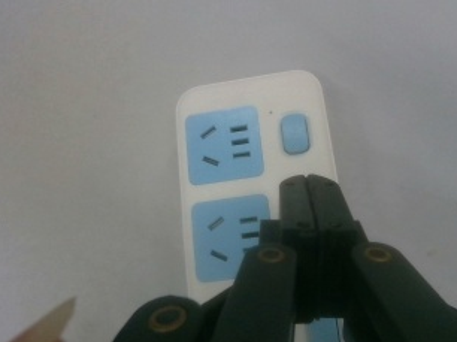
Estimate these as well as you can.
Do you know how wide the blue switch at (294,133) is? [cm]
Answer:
The true width of the blue switch at (294,133) is 1.2cm.
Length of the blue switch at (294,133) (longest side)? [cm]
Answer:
The estimate for the length of the blue switch at (294,133) is 1.8cm.
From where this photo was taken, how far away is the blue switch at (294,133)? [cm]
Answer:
Seen from the camera, the blue switch at (294,133) lies at a depth of 14.3cm.
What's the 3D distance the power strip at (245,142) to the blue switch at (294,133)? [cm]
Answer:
The segment joining the power strip at (245,142) and the blue switch at (294,133) has a length of 2.2cm.
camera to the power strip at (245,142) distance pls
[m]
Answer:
The camera sees the power strip at (245,142) at a depth of 0.145m.
